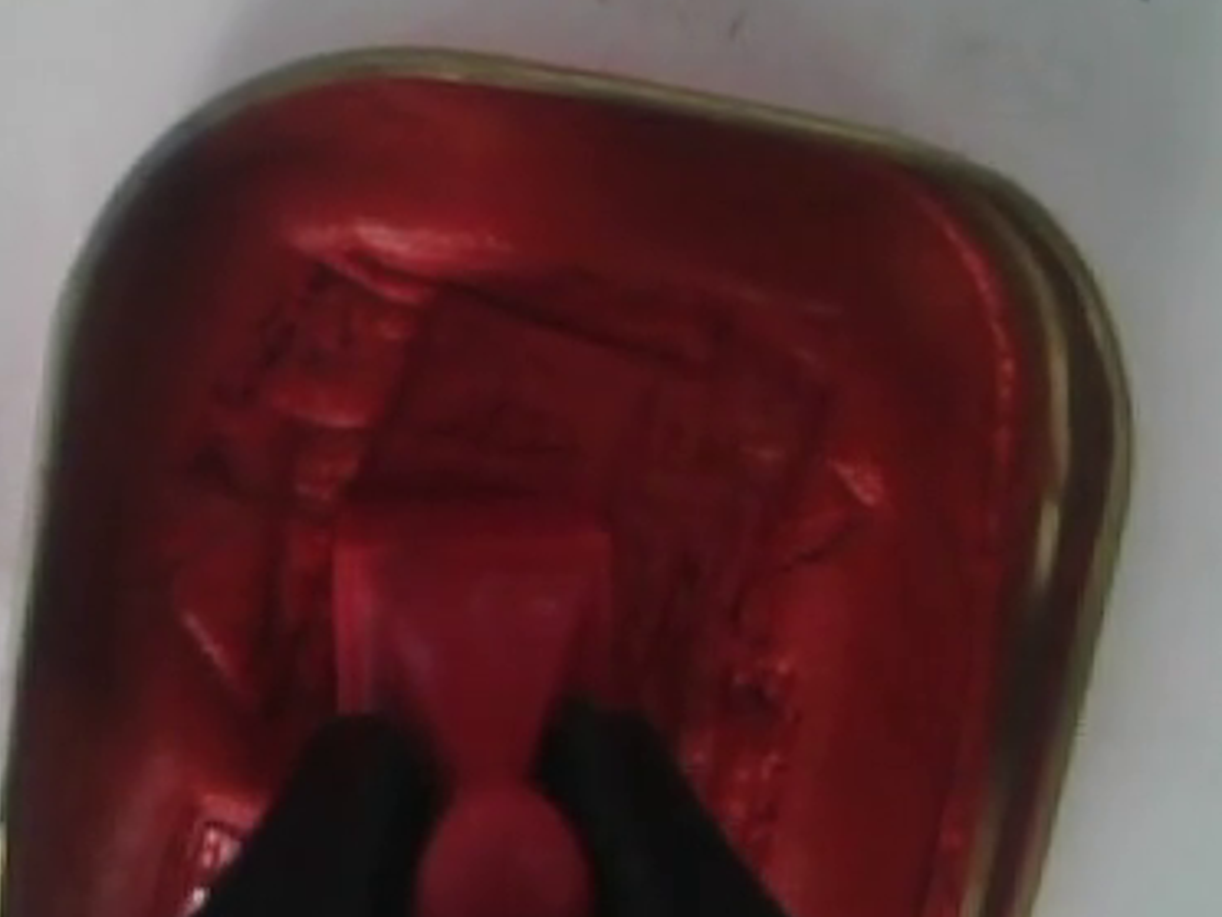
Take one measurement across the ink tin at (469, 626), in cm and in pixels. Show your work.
Real span ≈ 8.9 cm
Edge pixels: (34, 565), (1078, 713)
Span in pixels = √((1078 - 34)² + (713 - 565)²) = 1054 px
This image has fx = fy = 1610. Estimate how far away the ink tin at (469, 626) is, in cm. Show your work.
Distance = focal length · real span / span in pixels = 1610 · 8.9 / 1054 = 13.6 cm
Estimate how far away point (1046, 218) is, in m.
0.134
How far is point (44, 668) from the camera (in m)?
0.124
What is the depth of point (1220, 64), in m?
0.135
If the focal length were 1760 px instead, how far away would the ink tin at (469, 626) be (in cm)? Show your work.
Distance = focal length · real span / span in pixels = 1760 · 8.9 / 1054 = 14.9 cm
